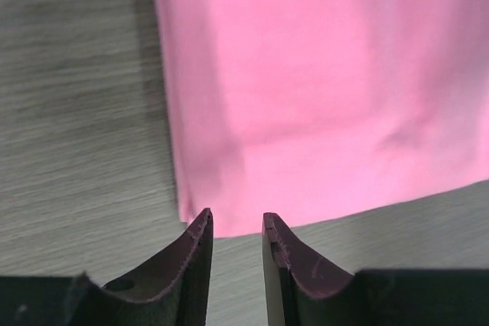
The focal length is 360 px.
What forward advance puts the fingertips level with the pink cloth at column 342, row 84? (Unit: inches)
3 in
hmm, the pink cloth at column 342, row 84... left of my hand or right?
right
